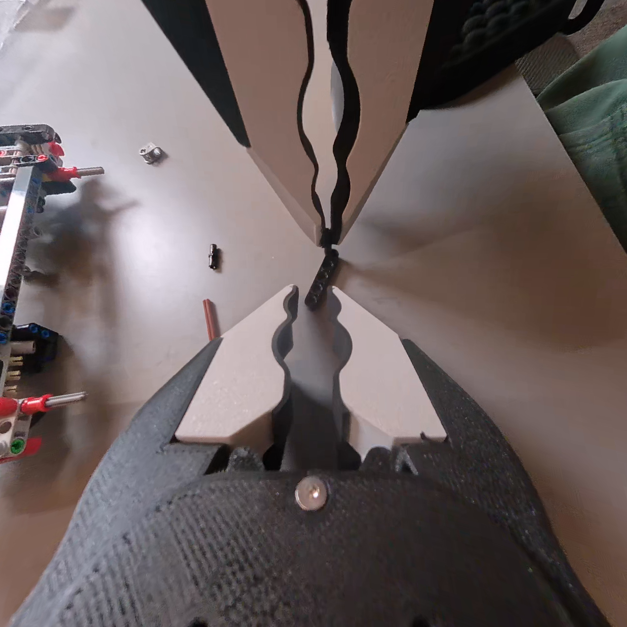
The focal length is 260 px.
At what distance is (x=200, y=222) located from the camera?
0.18 meters

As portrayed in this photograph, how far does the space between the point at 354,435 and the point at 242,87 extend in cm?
10.8

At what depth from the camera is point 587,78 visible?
216 millimetres

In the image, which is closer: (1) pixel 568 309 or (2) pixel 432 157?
(1) pixel 568 309

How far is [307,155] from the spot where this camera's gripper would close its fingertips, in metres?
0.07

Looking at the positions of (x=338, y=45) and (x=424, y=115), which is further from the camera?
(x=424, y=115)

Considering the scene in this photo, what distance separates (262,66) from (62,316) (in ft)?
0.63

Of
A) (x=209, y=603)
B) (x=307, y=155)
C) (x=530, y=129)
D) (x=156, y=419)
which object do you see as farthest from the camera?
(x=530, y=129)

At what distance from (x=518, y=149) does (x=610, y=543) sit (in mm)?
218

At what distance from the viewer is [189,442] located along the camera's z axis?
6.3cm

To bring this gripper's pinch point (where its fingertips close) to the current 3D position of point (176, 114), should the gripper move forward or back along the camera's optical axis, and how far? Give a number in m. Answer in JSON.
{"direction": "forward", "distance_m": 0.067}

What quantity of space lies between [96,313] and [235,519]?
0.594 ft

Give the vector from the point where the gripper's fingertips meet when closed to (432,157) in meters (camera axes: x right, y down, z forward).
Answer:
(0.082, -0.093, 0.029)

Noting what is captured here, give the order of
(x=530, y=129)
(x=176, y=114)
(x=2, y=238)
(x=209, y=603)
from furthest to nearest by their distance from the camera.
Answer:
(x=176, y=114)
(x=530, y=129)
(x=2, y=238)
(x=209, y=603)

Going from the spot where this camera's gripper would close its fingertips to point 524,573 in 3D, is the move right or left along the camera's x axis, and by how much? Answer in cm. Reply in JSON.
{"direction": "right", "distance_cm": 3.3}

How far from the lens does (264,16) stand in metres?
0.07

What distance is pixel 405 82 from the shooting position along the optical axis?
0.288 feet

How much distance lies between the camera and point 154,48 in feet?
0.82

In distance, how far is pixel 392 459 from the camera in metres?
0.06

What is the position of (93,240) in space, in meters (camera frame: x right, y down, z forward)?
(-0.158, -0.052, 0.188)

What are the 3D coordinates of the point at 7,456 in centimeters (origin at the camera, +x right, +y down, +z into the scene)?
(-12.8, 6.0, 11.0)

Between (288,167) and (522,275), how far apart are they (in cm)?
14.3

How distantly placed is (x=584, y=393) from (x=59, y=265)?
325 millimetres

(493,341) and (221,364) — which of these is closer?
(221,364)

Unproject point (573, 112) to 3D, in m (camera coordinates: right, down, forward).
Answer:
(0.198, -0.154, 0.201)

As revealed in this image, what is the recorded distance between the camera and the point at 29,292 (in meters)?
0.18

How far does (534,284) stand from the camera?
5.86 inches
